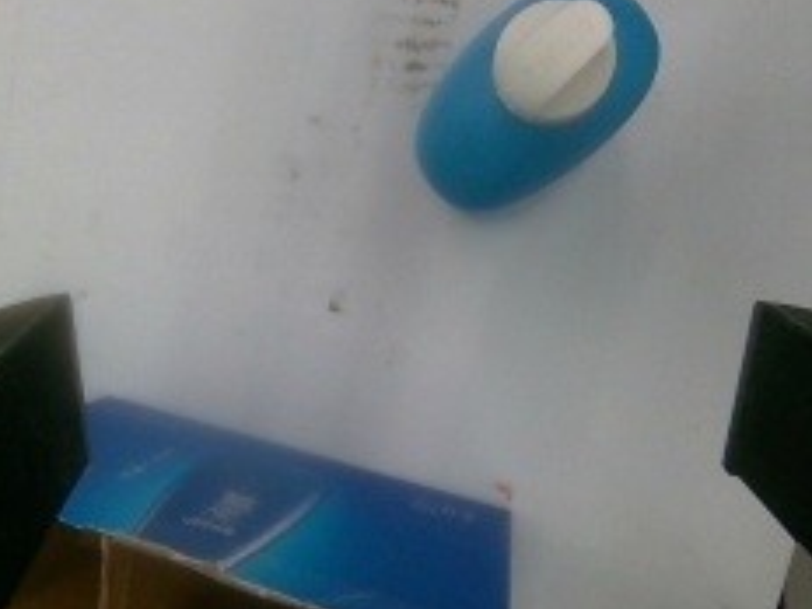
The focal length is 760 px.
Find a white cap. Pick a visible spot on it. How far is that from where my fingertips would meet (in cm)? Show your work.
Where the fingertips would meet: at (394, 358), depth ≈ 11.4 cm
White cap: at (554, 50), depth ≈ 20.1 cm
Ahead = object depth − fingertip depth = 20.1 − 11.4 = 8.7 cm
Right of the fingertips ≈ 5.0 cm
Down from the fingertips ≈ -7.6 cm
Distance = √(ahead² + right² + down²) = √(8.7² + 5.0² + (-7.6)²) = 12.6 cm
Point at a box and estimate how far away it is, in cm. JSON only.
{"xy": [264, 589], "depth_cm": 27.1}
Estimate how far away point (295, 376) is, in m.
0.430
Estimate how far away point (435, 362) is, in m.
0.412
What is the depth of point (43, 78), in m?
0.448
